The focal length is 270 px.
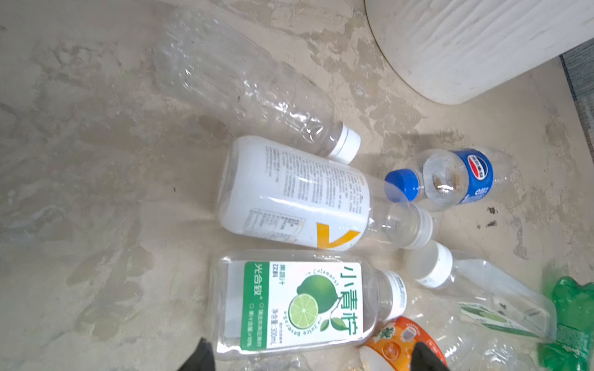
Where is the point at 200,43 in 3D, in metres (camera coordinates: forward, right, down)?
(0.190, -0.063, -0.087)

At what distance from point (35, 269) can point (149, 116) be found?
0.118 metres

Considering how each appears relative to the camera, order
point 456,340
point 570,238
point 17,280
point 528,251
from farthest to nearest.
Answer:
point 570,238 → point 528,251 → point 456,340 → point 17,280

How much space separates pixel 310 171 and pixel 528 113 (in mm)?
458

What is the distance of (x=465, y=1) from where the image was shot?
0.815 feet

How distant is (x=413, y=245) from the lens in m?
0.241

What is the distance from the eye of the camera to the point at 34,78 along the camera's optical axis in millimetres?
203

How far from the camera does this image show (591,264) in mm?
406

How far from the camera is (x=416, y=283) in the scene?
0.275 meters

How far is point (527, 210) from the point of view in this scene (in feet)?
1.222

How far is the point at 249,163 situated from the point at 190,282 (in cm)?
9.9

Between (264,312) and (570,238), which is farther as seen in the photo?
(570,238)

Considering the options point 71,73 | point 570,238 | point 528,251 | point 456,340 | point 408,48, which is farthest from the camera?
point 570,238

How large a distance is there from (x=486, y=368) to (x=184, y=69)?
40.1 centimetres

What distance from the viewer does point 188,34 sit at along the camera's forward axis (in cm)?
18.9

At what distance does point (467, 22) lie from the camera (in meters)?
0.258

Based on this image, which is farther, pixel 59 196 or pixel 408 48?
pixel 408 48

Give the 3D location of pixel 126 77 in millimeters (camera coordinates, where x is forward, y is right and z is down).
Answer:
(224, -129, -77)

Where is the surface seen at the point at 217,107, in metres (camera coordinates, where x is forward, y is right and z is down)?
(0.205, -0.057, -0.052)

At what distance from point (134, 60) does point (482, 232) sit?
0.404 meters

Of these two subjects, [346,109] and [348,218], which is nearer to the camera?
[348,218]

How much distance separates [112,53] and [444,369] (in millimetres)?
276

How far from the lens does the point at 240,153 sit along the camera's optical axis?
0.579 ft
